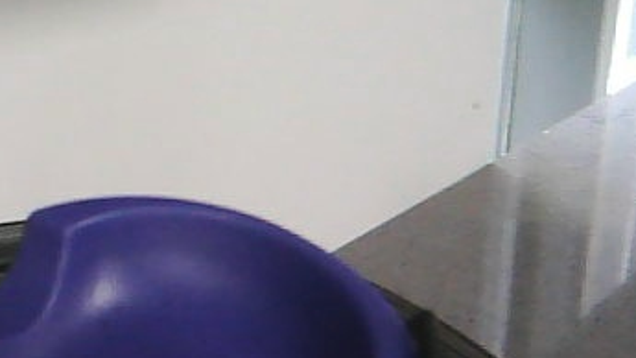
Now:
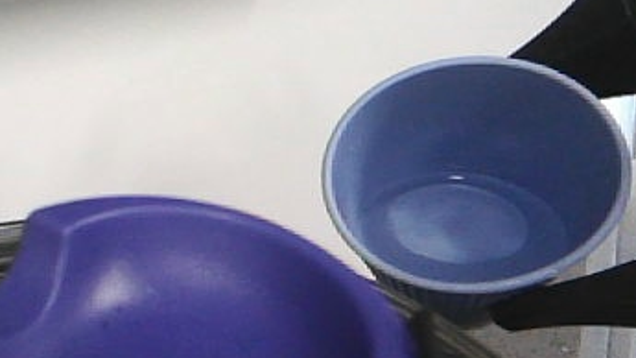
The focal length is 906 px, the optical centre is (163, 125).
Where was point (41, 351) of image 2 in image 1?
moved
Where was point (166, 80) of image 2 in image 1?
[66, 79]
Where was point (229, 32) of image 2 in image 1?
[134, 23]
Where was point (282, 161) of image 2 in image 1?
[190, 163]
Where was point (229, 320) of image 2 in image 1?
moved
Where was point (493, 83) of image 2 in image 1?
moved
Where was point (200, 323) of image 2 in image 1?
moved
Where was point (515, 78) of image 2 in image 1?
moved
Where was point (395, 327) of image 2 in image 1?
on the gripper
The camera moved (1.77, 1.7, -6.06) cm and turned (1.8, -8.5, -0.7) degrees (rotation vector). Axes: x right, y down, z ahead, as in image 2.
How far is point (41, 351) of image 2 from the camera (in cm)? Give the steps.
Same point in image 1: it moved, so can't triangulate
Estimated depth ≈ 10.7 cm
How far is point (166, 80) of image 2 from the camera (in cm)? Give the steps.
Same point in image 1: (66, 79)
Lens distortion: small
Corrected for the turn = (66, 79) rotated by (-1.8, 8.5, 0.7) degrees = (201, 107)
Disparity in x = 201 − 166 = 35 px
Pixels from centre = 201 − 163 = 38 px
Depth = (focal length × move right − pixels from centre × move ahead) ÷ disparity = (906 × 1.77 − 38 × (-6.06)) ÷ 35 = (1603.62 − (-230.28)) ÷ 35 = 1833.9 ÷ 35 = 52.4 cm
